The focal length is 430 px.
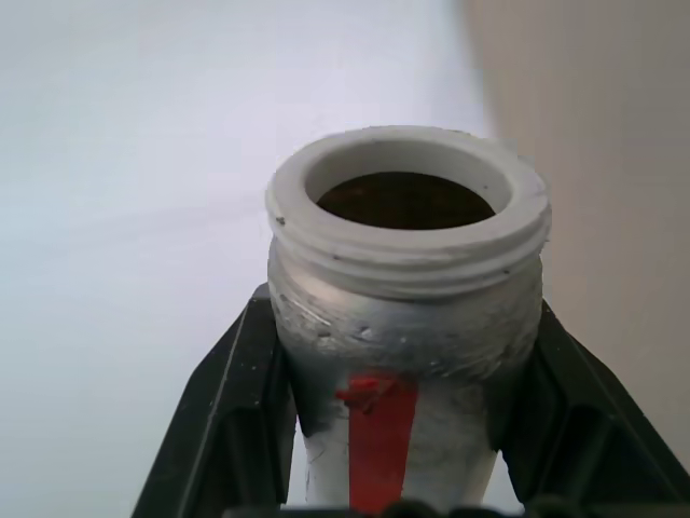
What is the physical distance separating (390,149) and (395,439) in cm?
4.7

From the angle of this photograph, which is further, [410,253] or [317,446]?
[317,446]

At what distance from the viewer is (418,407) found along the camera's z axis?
0.06m

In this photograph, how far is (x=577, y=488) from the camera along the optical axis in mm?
65

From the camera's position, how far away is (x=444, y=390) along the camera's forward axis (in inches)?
2.43

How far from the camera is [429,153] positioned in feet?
0.22

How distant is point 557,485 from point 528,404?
13 mm

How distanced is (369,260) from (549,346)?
3.8 cm

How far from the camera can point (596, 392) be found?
0.206 feet

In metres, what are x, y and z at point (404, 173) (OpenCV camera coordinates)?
(0.010, -0.015, 0.071)

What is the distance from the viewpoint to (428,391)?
0.202 ft

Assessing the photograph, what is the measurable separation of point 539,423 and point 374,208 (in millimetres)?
44

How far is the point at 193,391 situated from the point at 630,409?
6.5 centimetres

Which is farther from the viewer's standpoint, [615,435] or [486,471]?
[486,471]

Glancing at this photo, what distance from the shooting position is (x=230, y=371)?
0.06m

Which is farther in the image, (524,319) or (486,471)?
(486,471)

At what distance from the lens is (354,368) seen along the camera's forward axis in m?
0.06

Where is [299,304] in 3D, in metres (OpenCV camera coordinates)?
(-0.007, 0.006, 0.061)

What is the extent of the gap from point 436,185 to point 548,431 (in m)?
0.04

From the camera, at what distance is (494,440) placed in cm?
7.6

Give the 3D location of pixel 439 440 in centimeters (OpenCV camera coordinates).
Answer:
(1.5, 3.0, 6.9)
